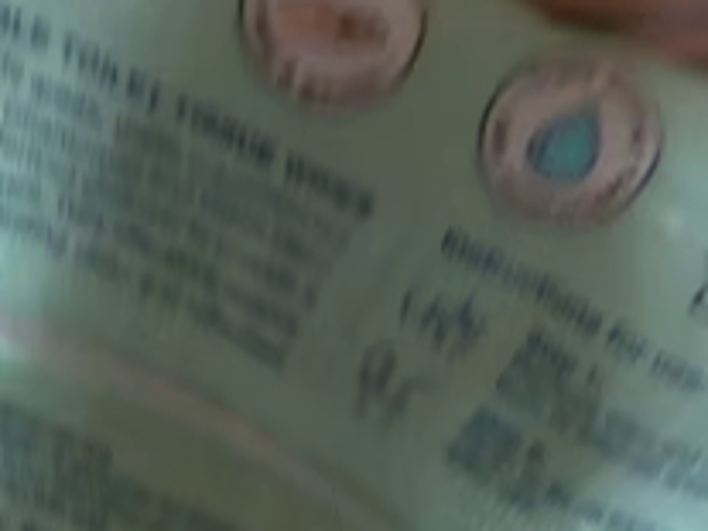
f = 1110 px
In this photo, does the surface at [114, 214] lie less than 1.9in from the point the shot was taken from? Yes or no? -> no
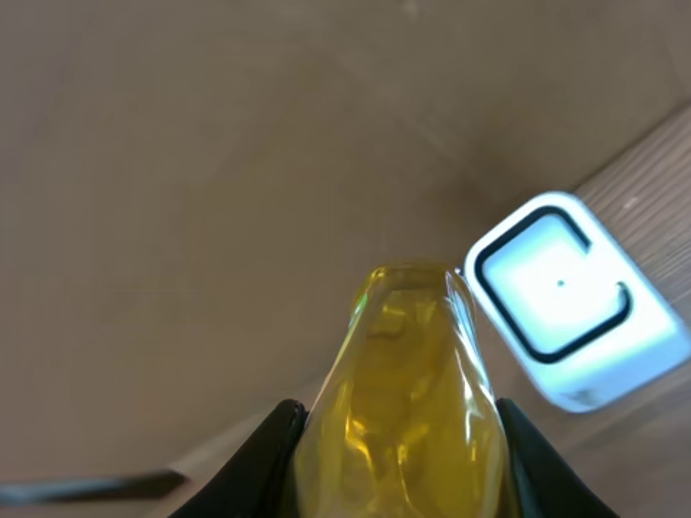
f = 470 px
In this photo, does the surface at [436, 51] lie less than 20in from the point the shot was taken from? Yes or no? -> yes
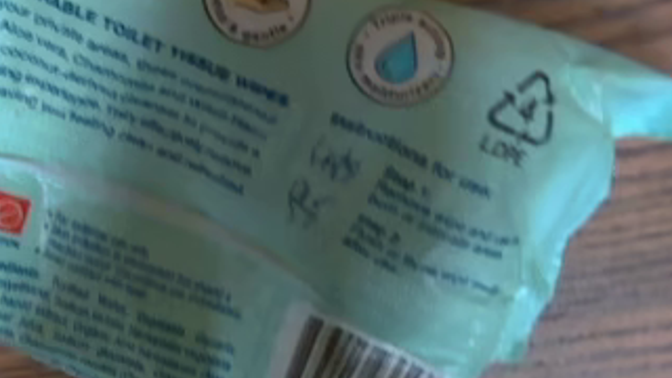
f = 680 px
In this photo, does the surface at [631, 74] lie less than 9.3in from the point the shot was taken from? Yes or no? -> yes
